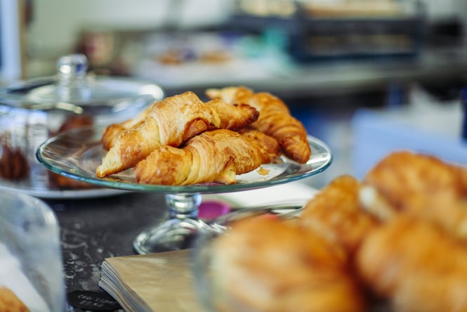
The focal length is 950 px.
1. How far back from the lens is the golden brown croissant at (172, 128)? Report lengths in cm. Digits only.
92.4
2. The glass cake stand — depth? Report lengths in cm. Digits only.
101.7
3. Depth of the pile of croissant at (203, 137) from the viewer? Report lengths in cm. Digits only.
92.2
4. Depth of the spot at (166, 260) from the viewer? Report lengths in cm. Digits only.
90.0
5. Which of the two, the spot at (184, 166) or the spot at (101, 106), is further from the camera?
spot at (101, 106)
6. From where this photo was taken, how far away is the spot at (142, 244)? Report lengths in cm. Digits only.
100.0
